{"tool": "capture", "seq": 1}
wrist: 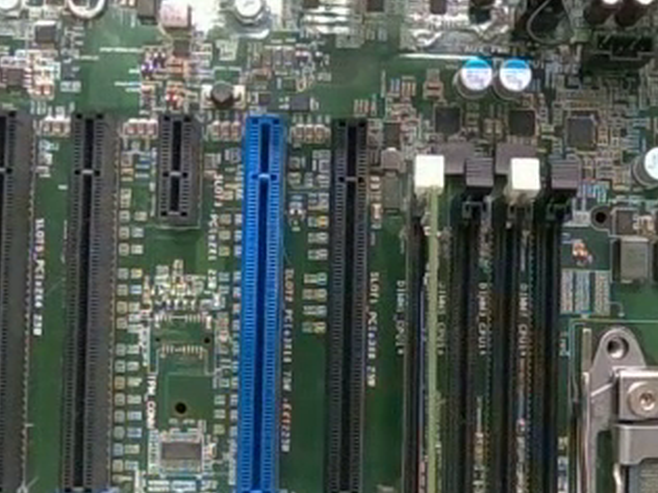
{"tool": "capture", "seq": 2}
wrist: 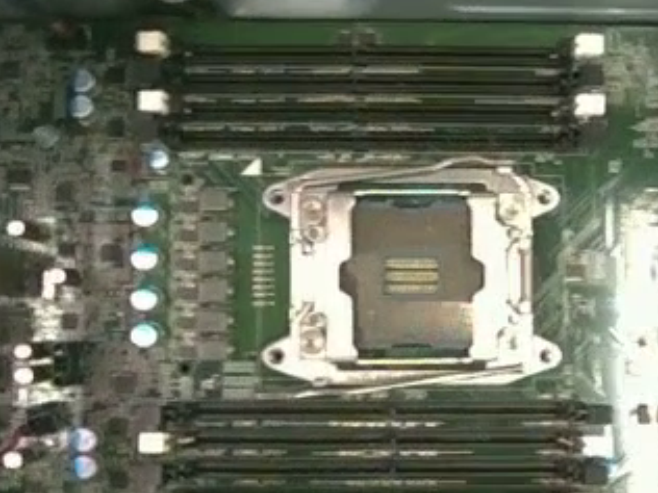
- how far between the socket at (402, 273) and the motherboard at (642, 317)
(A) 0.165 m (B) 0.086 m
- B
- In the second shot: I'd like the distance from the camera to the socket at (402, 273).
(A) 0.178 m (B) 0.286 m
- B
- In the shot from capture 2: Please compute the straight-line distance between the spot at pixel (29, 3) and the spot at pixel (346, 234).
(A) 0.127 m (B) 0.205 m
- A
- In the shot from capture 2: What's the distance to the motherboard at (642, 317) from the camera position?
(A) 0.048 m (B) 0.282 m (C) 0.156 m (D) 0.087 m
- B
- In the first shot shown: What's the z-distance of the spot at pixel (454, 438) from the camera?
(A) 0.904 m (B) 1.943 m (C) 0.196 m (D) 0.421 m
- C
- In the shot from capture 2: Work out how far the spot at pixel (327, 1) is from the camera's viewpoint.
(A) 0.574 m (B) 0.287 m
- B
